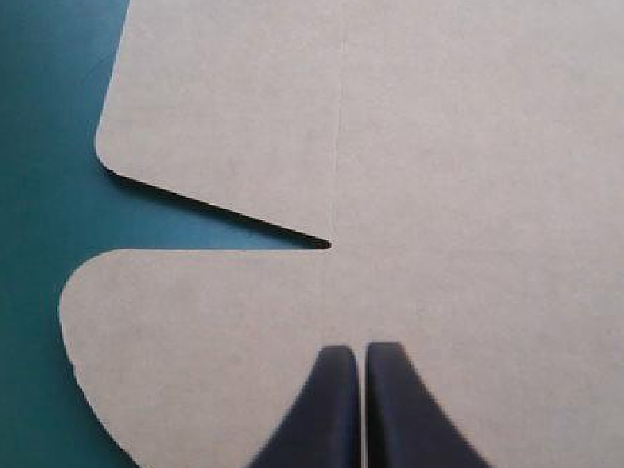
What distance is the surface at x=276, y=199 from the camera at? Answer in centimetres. 27.9 centimetres.
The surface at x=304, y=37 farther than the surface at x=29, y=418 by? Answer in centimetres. 7.3 centimetres.
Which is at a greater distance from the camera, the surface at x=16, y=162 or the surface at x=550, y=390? The surface at x=16, y=162.
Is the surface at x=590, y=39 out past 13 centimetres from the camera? Yep.
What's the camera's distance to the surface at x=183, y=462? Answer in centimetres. 24.0 centimetres.
